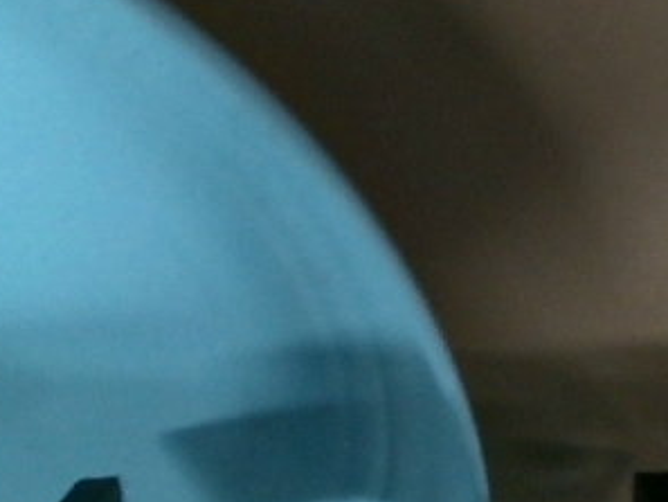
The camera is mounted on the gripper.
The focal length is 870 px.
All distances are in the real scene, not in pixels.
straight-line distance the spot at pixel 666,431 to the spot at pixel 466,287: 4.3cm.
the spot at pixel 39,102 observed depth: 12.8cm.
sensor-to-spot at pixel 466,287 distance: 13.3cm.
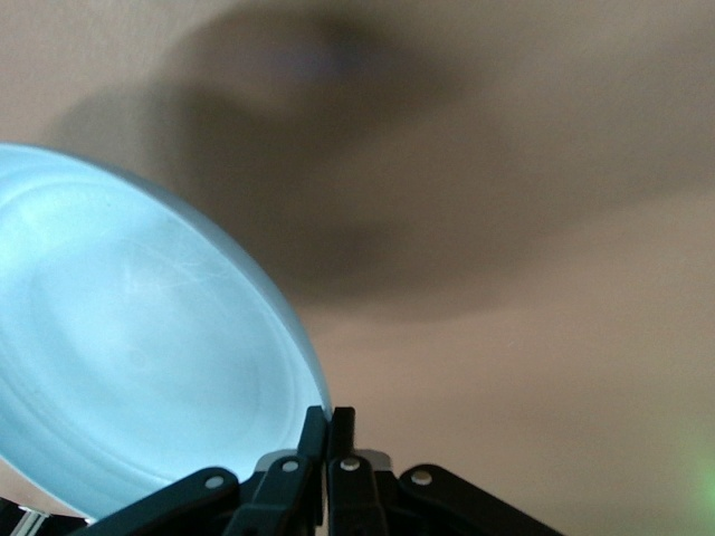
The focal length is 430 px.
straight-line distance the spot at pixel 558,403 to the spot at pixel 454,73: 25.2cm.
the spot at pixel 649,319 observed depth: 24.2cm.
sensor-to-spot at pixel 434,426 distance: 37.0cm.
